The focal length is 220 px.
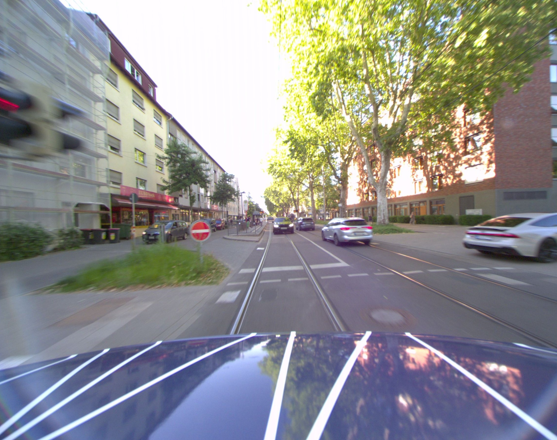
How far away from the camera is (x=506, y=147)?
1884cm

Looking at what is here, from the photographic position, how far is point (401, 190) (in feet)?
110

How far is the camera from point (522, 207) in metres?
19.0

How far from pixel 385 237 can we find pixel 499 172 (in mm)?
14117

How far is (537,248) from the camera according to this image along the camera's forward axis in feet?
18.9

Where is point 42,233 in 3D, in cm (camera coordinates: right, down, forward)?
(-1130, 64, 1161)

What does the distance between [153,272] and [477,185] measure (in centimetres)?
2755

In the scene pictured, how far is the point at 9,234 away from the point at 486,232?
1823 cm

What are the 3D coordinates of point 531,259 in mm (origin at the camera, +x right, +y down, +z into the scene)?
(7188, 1125, 5802)

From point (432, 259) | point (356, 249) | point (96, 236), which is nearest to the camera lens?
point (432, 259)

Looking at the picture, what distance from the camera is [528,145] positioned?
1888cm

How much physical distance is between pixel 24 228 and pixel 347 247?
15.2m

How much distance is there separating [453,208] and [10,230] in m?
33.9

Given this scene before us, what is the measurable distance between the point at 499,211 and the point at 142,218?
34322 millimetres

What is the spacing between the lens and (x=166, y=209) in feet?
92.3

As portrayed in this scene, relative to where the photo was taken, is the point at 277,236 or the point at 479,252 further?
the point at 277,236

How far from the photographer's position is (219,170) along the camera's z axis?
57.2 metres

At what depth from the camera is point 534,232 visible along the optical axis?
6013 millimetres

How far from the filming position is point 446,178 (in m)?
24.5

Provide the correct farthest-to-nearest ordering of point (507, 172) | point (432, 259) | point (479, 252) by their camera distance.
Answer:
point (507, 172) → point (432, 259) → point (479, 252)

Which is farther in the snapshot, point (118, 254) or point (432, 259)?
point (118, 254)

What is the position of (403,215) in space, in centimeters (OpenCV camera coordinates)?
(2003, -75, 3415)

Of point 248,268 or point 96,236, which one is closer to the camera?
point 248,268
